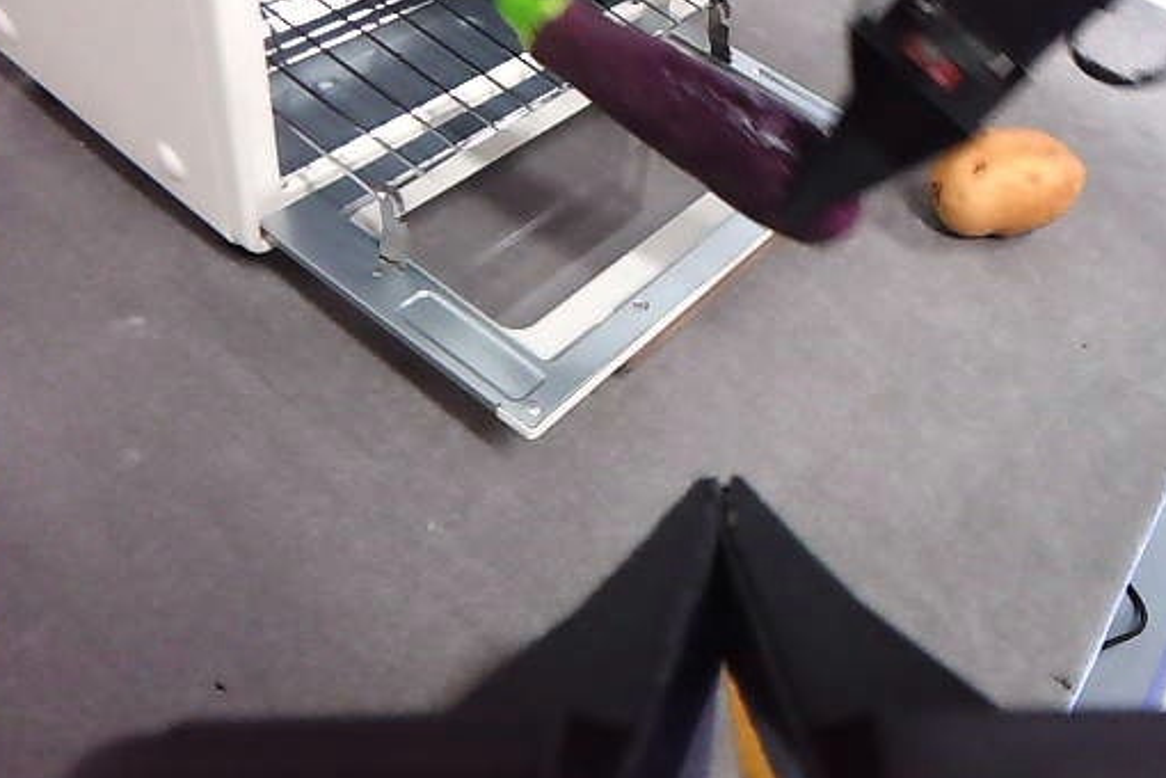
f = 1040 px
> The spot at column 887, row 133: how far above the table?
It's 185 millimetres up.
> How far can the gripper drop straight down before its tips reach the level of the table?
The drop is 284 millimetres.
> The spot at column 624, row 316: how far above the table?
Its height is 48 millimetres.
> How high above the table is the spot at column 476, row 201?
It's 0 millimetres up.
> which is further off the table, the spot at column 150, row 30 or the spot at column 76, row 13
It's the spot at column 150, row 30.
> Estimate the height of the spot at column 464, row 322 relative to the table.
It's 47 millimetres up.
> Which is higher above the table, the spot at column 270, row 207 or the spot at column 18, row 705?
The spot at column 270, row 207 is higher.
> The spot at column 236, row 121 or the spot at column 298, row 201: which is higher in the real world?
It's the spot at column 236, row 121.
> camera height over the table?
It's 393 millimetres up.
